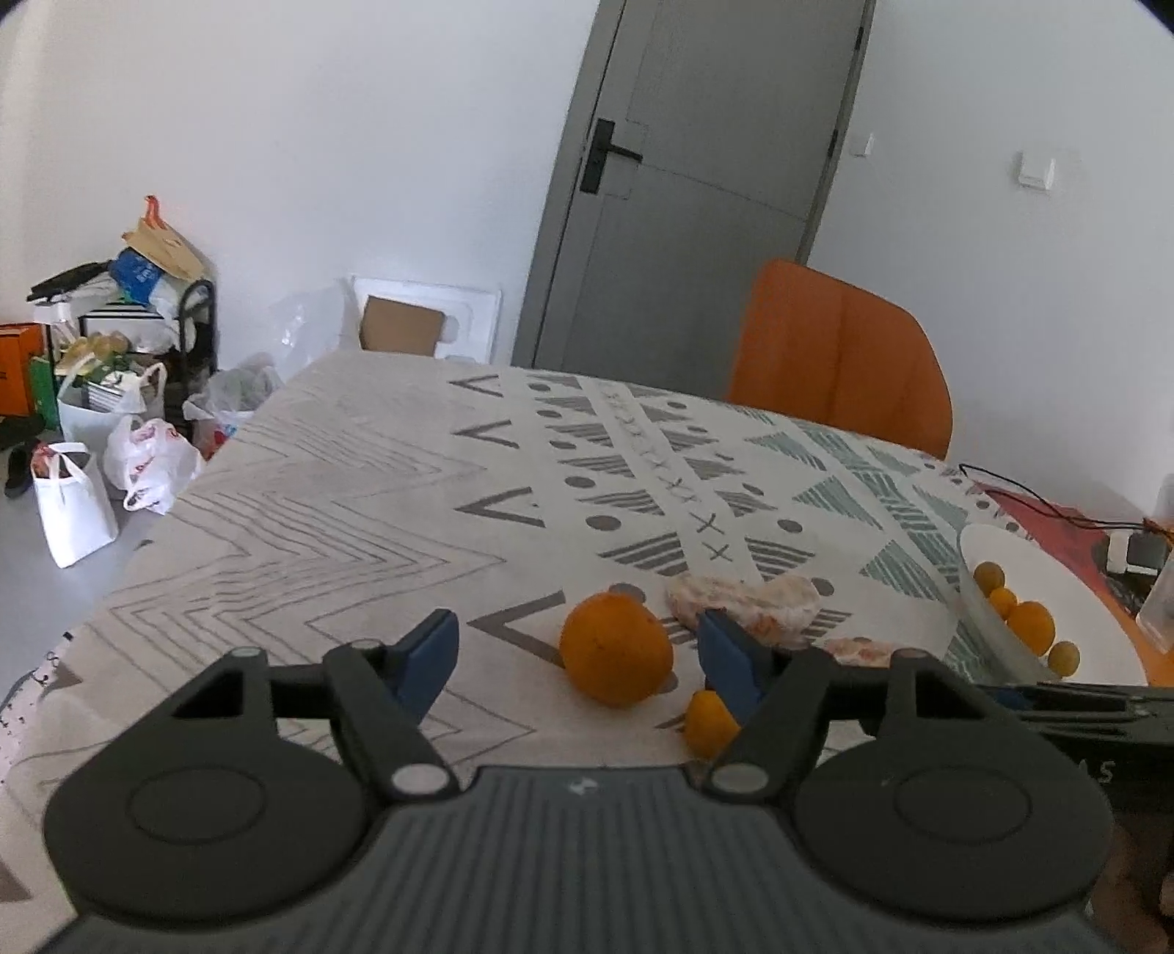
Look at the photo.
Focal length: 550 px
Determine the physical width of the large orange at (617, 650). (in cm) 4.2 cm
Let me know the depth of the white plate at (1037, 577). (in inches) 12.8 in
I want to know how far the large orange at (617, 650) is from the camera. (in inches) 7.1 in
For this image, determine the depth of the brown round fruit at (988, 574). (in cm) 30.5 cm
